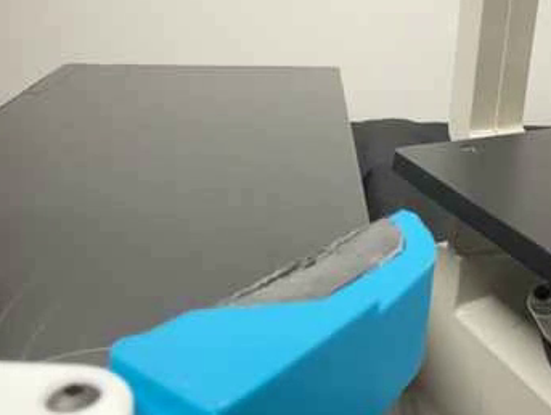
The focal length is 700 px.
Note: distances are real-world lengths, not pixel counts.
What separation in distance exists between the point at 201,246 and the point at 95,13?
2.205ft

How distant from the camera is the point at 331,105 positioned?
58.8 cm

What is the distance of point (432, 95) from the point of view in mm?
915

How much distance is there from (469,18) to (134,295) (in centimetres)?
26.9

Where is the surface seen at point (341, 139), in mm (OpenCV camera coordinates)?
(47, -49, 498)

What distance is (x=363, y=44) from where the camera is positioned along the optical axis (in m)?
0.898

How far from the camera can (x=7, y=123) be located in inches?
21.28

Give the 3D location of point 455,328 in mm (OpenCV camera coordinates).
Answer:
(109, 73, 424)

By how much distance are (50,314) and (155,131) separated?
25.2cm

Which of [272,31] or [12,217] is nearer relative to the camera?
[12,217]

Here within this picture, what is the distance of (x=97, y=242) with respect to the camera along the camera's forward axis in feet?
1.155

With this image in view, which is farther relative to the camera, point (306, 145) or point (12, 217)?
point (306, 145)

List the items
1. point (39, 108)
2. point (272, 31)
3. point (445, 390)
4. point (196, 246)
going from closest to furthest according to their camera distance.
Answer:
point (196, 246)
point (445, 390)
point (39, 108)
point (272, 31)

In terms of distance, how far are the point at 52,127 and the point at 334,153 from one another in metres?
0.213

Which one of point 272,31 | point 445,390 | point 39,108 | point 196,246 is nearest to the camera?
point 196,246

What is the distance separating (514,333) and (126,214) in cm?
22.4

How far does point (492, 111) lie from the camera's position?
44.5 centimetres

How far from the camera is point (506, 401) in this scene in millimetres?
379

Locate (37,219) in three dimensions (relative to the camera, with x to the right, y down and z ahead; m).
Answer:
(-0.122, 0.005, 0.376)

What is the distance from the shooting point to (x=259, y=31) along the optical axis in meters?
0.908

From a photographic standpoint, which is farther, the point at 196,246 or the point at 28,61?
the point at 28,61

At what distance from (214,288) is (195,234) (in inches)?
2.25

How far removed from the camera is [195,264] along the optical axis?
0.327m
